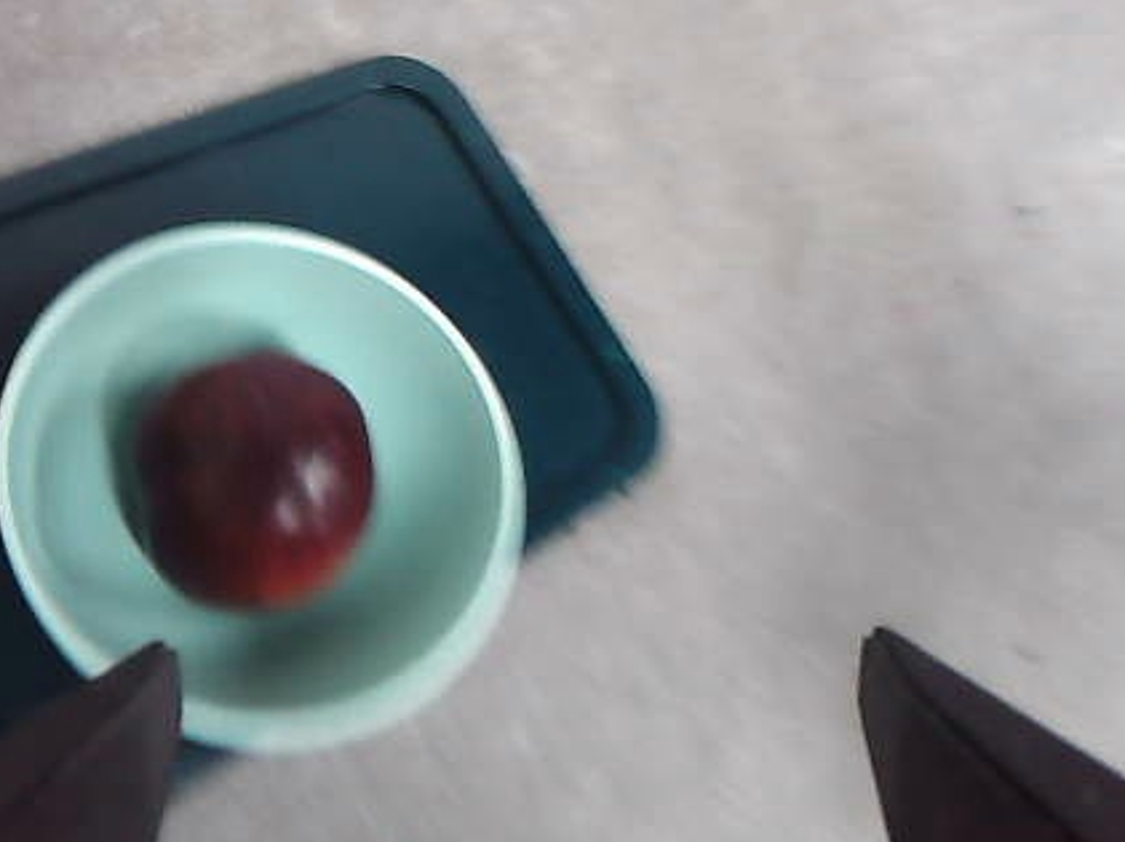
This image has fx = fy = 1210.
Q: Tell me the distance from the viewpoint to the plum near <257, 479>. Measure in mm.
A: 284
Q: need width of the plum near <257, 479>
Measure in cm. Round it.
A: 5
